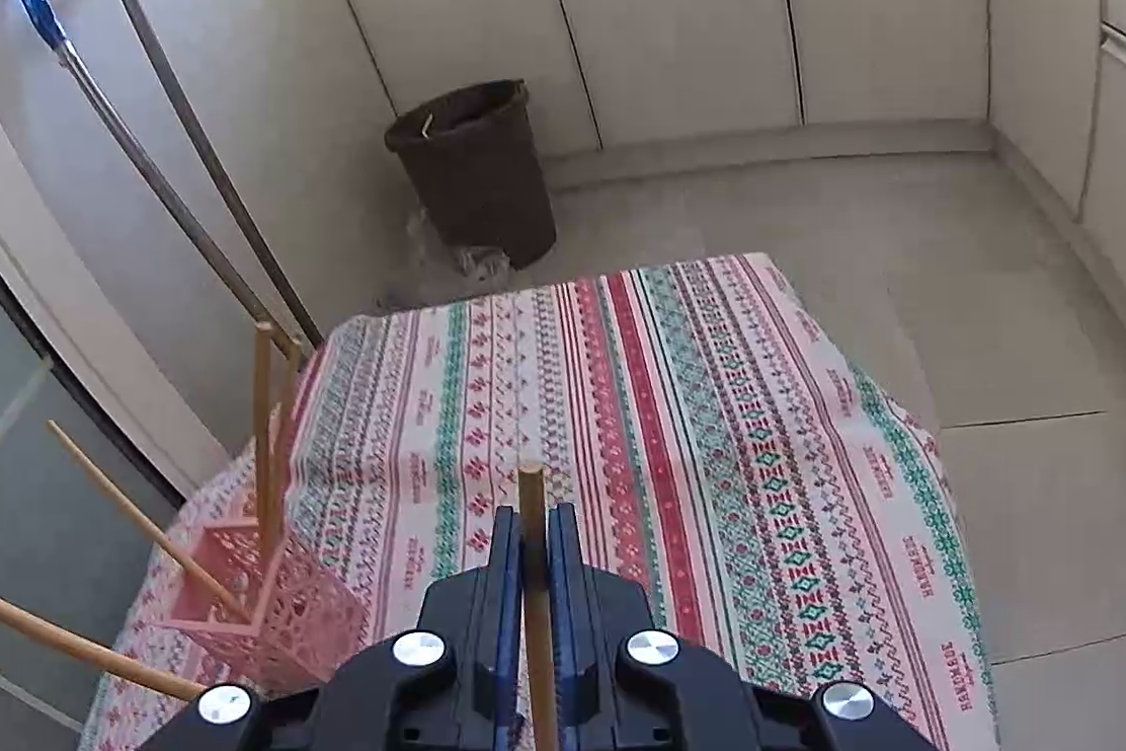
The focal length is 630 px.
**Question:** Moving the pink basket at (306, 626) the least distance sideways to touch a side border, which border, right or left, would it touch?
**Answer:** Left.

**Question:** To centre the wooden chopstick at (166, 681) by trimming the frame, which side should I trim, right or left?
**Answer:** Right.

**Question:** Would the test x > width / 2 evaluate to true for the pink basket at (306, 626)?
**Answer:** No.

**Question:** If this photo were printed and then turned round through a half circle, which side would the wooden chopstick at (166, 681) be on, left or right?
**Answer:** Right.

